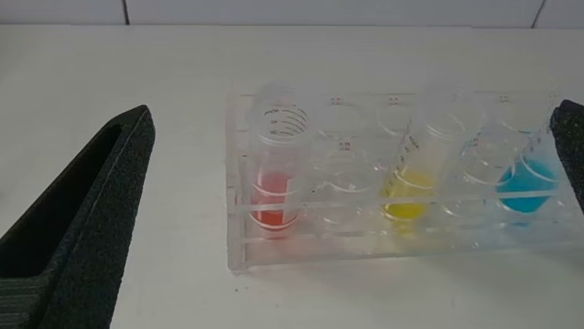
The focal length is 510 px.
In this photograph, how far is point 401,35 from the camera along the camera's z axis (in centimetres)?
48.0

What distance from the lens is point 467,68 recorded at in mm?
450

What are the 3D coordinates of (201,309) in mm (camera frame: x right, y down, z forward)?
(-50, 80, 288)

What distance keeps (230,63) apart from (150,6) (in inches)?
3.67

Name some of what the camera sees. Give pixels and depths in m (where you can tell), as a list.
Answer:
- red-tipped tube (274, 202): 0.273 m
- clear rack (290, 249)

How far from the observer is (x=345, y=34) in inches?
18.73

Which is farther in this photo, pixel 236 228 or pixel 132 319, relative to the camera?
pixel 236 228

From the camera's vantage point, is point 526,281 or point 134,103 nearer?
point 526,281

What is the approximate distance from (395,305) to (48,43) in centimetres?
35.6

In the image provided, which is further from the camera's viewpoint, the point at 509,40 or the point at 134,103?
the point at 509,40

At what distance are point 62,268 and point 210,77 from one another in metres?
0.36

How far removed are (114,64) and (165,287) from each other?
214 millimetres

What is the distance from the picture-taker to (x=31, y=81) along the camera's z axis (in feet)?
1.32

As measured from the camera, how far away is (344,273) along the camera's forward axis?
0.30 m

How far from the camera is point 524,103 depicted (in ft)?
1.32

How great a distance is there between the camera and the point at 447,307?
0.960 feet

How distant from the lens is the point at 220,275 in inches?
11.92

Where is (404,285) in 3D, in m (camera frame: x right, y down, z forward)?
(0.067, 0.072, 0.301)
